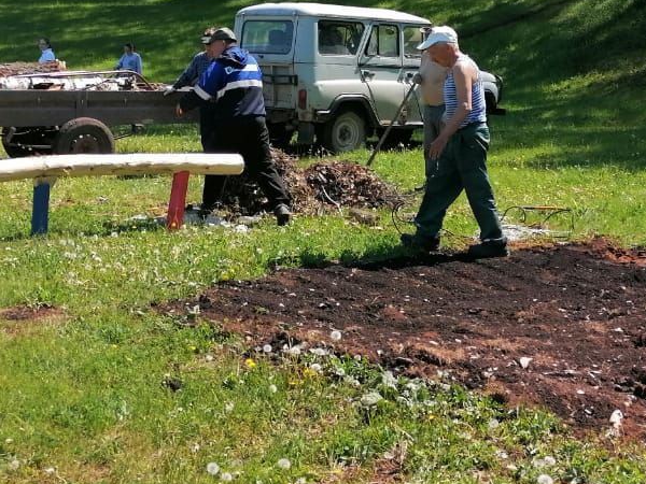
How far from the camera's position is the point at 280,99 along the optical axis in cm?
1616

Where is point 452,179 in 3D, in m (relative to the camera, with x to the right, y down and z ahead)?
(1.17, -0.57, 9.29)

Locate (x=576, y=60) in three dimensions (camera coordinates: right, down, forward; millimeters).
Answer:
(6460, -4616, 25833)

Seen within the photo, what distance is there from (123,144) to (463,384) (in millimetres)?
12178

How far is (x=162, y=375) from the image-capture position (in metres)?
6.20

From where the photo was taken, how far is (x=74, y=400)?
229 inches

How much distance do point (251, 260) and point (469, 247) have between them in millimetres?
2084

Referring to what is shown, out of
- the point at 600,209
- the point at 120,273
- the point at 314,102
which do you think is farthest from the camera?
the point at 314,102

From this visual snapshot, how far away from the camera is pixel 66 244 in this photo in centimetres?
918

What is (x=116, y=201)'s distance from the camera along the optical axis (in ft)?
39.3

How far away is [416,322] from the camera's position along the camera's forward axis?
7429mm

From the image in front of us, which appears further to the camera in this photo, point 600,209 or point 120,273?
point 600,209

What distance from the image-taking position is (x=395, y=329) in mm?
7243

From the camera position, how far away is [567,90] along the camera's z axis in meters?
24.4

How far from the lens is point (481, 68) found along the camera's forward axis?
27.3 m

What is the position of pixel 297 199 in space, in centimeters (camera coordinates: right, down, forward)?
(-28, -48, 1157)

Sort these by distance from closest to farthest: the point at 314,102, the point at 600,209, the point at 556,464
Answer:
the point at 556,464 → the point at 600,209 → the point at 314,102

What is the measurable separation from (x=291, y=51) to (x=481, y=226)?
767cm

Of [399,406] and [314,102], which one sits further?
[314,102]

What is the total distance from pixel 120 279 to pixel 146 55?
26.2 metres

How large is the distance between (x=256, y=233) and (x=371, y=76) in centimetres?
738

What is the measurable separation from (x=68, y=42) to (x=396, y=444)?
32.3m

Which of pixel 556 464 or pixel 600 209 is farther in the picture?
pixel 600 209
